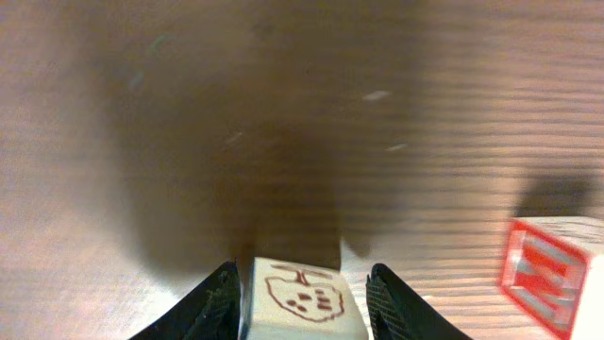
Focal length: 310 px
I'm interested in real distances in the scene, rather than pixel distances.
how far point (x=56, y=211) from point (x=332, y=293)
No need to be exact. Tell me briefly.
Close to 3 inches.
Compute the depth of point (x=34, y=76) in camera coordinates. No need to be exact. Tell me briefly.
3 inches.
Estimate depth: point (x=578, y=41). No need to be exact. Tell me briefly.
About 4 inches from the camera.
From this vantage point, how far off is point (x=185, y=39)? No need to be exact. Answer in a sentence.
Its depth is about 3 inches.
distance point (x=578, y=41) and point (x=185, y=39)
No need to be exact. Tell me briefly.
Looks like 5 inches.
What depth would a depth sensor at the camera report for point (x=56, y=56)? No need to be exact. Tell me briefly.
Somewhere near 3 inches.
